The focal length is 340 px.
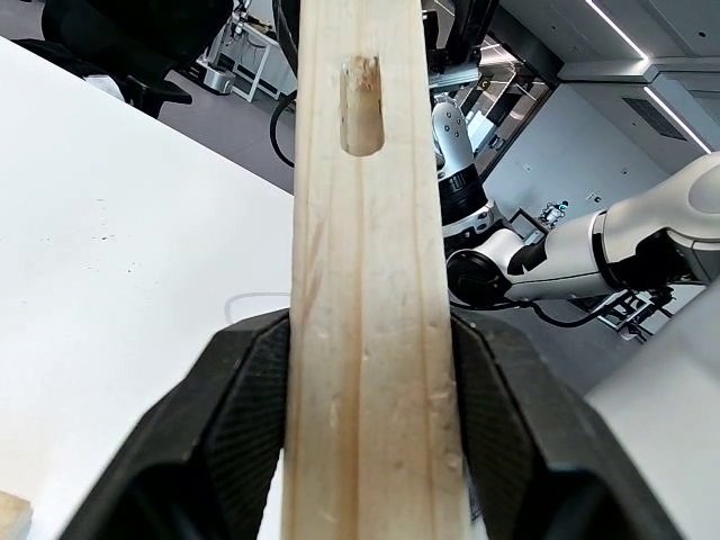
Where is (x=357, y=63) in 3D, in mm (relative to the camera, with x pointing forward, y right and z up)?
(101, -3, 68)

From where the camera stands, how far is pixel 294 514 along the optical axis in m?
0.07

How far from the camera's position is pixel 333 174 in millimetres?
92

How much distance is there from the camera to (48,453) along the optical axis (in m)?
0.18

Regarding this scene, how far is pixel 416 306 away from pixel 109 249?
1.096ft

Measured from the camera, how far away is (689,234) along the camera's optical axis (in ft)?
0.72

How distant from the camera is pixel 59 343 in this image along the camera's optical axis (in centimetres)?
22.4

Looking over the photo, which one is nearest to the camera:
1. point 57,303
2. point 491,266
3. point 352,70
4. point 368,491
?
point 368,491

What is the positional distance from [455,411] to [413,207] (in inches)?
1.99

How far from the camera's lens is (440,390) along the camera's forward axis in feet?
0.25

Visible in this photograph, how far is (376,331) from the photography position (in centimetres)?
8.1

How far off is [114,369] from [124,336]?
29 millimetres

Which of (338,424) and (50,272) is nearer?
(338,424)

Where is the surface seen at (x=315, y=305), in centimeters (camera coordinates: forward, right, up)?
(8.2, -1.3, -0.3)

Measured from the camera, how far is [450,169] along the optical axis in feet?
1.00

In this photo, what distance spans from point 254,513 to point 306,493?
0.036ft

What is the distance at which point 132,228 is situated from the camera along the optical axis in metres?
0.34

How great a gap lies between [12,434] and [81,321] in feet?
0.29

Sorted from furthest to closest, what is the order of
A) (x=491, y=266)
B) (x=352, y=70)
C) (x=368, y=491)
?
(x=491, y=266), (x=352, y=70), (x=368, y=491)

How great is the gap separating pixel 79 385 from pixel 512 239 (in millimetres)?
366

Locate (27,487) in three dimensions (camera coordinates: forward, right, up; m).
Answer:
(0.164, -0.168, -0.096)

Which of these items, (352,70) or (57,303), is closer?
(352,70)

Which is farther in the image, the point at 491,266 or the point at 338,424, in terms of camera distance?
the point at 491,266
